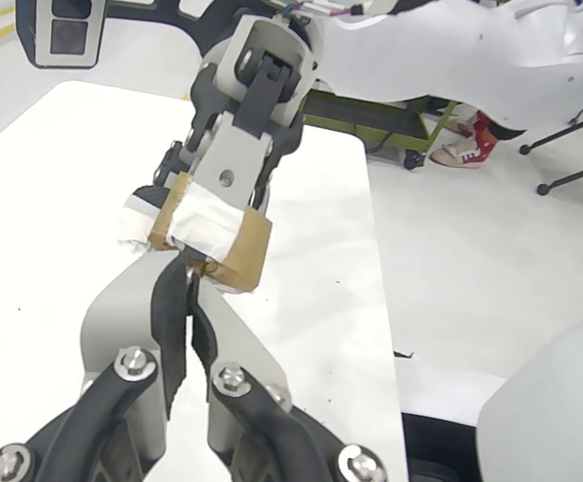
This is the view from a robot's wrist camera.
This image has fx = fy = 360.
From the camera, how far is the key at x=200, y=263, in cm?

12.2 cm.

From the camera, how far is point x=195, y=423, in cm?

28.1 cm.

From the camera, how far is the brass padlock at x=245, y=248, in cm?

13.0 cm.

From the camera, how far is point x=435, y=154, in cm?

228.4 cm.

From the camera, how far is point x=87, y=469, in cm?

5.4 cm.

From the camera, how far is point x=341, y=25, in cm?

27.1 cm.

